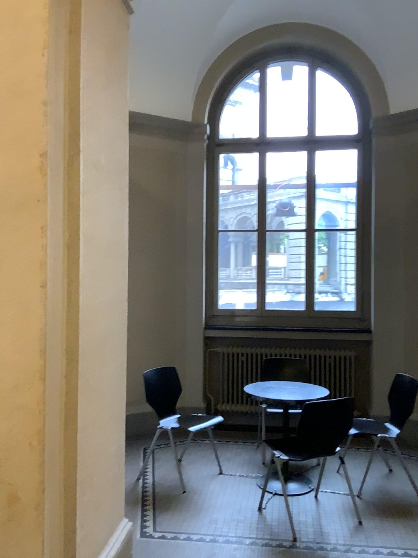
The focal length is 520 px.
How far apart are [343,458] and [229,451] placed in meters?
0.99

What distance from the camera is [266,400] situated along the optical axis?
382 cm

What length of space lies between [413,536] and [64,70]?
322 centimetres

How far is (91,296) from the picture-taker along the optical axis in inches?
90.1

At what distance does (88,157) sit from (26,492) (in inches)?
53.5

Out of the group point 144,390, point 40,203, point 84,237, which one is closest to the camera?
point 40,203

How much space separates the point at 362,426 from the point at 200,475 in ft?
4.32

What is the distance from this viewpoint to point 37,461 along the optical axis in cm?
193

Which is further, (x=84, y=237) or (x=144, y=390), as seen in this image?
(x=144, y=390)

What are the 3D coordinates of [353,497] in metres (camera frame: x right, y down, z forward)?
(1.03, 1.55, 3.67)

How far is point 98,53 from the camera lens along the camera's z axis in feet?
7.67

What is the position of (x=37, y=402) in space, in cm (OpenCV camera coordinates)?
(-63, 46, 193)

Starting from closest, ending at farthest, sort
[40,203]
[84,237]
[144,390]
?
[40,203] → [84,237] → [144,390]

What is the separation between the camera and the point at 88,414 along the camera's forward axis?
228cm

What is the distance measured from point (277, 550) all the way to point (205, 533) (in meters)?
0.46

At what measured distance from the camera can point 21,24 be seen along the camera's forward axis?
6.32 feet

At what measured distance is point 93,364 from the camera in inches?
91.7

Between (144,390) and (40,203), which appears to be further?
(144,390)

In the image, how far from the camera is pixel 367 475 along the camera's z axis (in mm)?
4043

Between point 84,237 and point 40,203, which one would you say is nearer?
point 40,203

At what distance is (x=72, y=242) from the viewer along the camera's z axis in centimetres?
212

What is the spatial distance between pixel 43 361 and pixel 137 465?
2.45 metres

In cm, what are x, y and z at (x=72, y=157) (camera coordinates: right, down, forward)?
(-56, -50, 212)
